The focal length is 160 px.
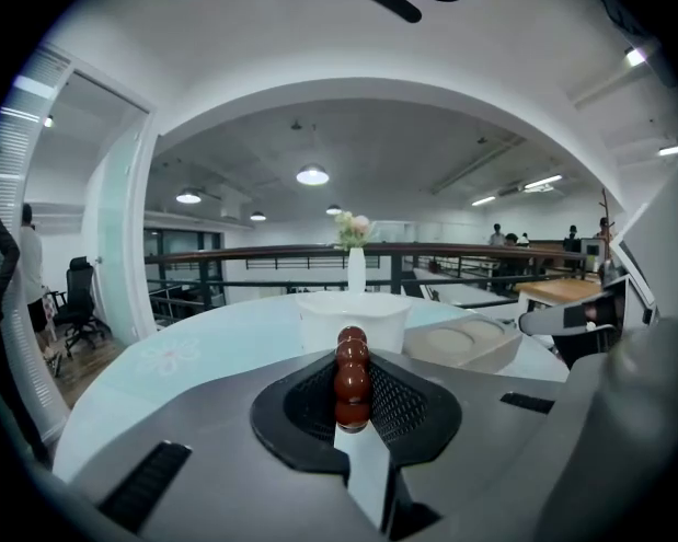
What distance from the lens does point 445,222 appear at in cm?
521.4

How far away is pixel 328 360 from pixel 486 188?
6.97m

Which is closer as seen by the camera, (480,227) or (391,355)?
(391,355)

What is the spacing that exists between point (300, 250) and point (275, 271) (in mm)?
5113

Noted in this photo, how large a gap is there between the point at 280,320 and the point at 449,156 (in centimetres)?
480.0

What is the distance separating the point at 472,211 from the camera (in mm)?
4888

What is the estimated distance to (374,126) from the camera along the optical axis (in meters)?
2.41

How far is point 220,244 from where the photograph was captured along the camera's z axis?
5449 millimetres

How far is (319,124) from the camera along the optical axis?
2318 millimetres

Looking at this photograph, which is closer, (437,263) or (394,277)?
(394,277)

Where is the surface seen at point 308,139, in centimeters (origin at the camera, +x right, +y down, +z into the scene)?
(-61.7, -253.8, 268.6)

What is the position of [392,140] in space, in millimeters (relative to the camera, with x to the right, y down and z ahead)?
(1084, -2705, 2795)

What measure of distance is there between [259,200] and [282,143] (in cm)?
284.8

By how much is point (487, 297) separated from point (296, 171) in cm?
524.1

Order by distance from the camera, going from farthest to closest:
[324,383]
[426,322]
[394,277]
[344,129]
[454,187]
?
[454,187] → [344,129] → [394,277] → [426,322] → [324,383]

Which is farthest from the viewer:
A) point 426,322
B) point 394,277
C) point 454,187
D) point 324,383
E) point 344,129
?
point 454,187

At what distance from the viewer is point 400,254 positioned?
887mm

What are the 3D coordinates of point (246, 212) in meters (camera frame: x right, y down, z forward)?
(-3.163, -1.977, 5.135)

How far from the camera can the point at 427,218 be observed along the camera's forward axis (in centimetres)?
527.5

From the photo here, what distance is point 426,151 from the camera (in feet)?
9.95

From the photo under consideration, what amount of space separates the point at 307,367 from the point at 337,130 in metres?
3.61

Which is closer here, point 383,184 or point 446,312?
point 446,312

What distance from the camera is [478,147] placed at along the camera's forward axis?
243.8 centimetres
